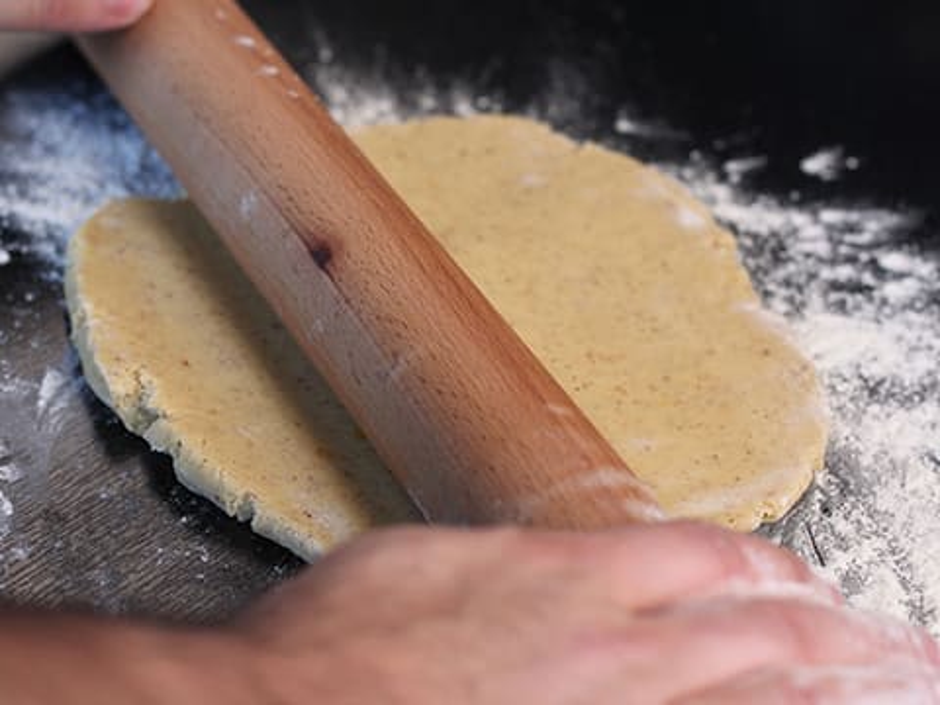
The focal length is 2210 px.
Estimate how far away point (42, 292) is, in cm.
76.0
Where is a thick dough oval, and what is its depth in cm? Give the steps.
Position in the image: (549, 282)
Edges: (73, 335), (784, 335)
Size in the image = 784 - 73 = 711 px
True size: about 23.0 cm
Distance from the camera = focal length * true size / size in the image = 2210 * 23.0 / 711 = 71.5 cm
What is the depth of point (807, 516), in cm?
68.5
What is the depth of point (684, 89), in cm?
87.3
